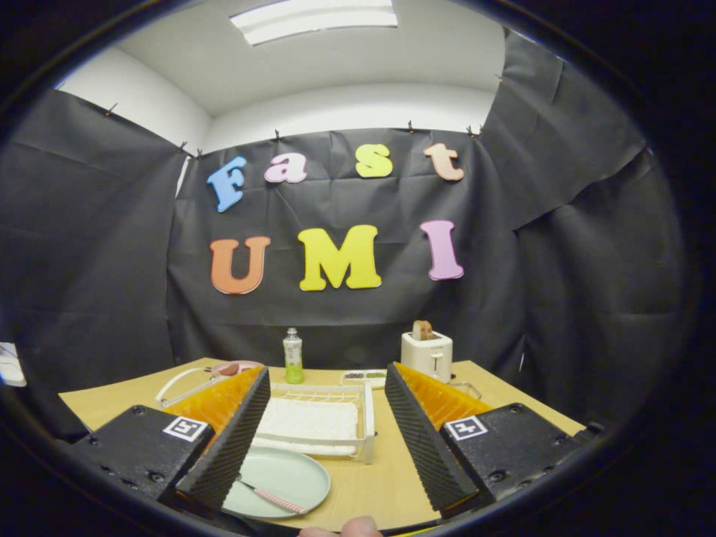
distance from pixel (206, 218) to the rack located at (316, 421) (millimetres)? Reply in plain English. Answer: Close to 1175 mm.
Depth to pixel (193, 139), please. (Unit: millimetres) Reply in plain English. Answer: That's 1272 mm.
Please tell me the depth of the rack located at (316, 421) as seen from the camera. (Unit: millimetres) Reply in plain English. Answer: 401 mm from the camera.
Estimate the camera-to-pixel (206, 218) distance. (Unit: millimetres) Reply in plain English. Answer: 1051 mm or so.
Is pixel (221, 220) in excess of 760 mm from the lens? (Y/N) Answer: Y
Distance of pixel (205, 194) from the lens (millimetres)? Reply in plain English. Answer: The depth is 1077 mm.
